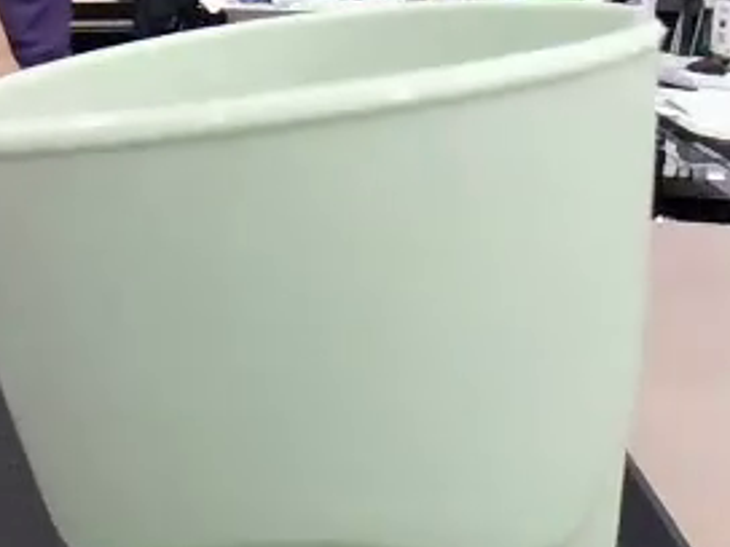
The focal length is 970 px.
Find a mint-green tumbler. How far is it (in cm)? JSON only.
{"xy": [307, 272], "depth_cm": 7.5}
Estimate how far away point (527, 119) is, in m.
0.074
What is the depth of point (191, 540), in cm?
9.0
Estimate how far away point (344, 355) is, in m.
0.078
